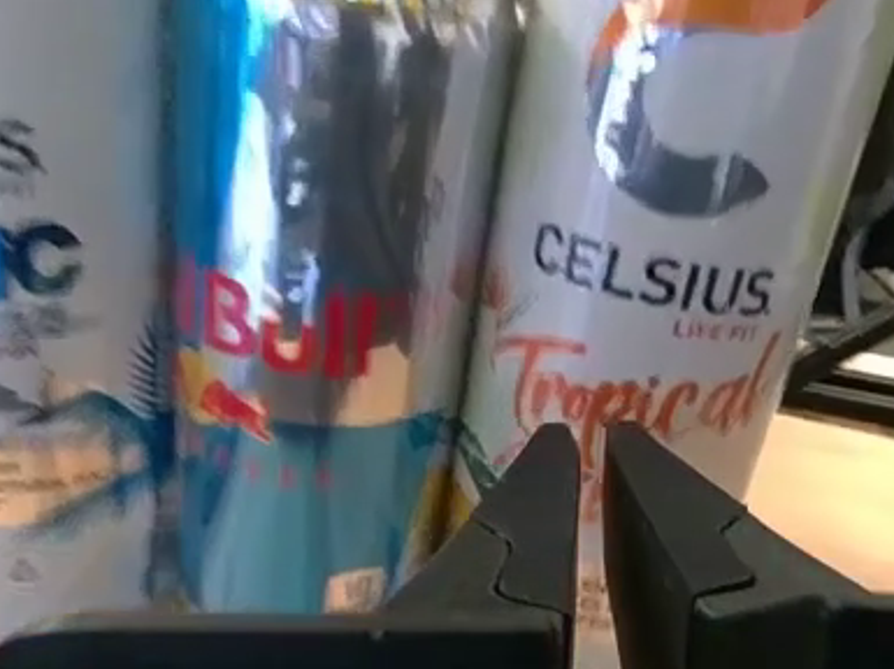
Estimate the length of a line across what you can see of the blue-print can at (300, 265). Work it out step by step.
Real size: about 5.0 cm
Edge pixels: (177, 263), (476, 270)
Size in pixels = sqrt((476 - 177)^2 + (270 - 263)^2) = 299 px
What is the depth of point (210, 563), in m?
0.141
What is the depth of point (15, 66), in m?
0.108
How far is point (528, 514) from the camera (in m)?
0.075
